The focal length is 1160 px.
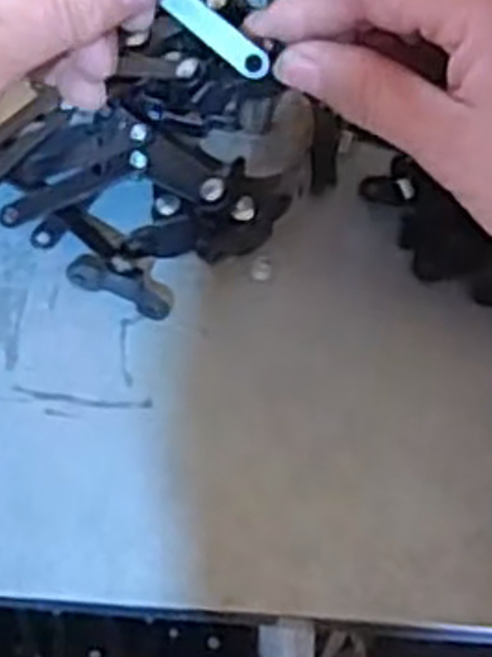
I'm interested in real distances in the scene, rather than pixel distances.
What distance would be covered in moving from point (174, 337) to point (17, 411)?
0.054 meters

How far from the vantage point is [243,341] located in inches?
14.45

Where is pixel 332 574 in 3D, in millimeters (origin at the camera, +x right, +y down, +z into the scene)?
(25, 71, 347)

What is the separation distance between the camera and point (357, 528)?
1.159 ft

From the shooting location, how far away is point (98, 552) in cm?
34.3

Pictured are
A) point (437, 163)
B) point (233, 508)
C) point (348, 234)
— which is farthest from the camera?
point (348, 234)

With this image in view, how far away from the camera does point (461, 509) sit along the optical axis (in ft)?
1.175

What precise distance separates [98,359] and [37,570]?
6.6 cm

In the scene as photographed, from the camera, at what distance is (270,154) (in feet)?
1.244

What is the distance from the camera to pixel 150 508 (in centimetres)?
34.8

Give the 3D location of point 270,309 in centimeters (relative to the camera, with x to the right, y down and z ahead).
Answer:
(0.8, -0.6, 37.4)

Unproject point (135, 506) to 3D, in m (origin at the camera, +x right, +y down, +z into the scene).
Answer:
(-0.033, 0.052, 0.348)

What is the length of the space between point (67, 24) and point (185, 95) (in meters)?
0.077

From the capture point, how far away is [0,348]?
0.361 m

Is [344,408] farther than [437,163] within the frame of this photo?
Yes

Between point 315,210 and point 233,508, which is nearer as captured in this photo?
point 233,508

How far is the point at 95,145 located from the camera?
0.376m

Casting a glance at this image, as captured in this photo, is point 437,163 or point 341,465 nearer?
point 437,163

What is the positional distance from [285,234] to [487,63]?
4.13 inches

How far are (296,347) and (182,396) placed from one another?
0.132ft

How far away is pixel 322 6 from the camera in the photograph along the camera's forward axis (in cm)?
32.6

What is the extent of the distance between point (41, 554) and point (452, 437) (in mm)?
130

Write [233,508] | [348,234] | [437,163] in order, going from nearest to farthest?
[437,163]
[233,508]
[348,234]
